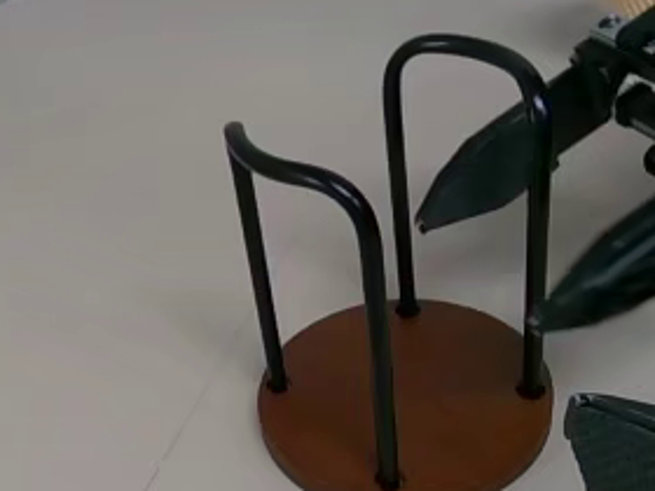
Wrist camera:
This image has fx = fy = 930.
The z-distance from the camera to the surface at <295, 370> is 34.8 cm.
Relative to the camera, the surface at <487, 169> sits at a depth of 33.8 cm.
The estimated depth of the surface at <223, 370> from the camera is 35.7 cm.
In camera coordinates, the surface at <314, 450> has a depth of 31.5 cm.
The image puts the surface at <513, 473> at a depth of 29.9 cm.
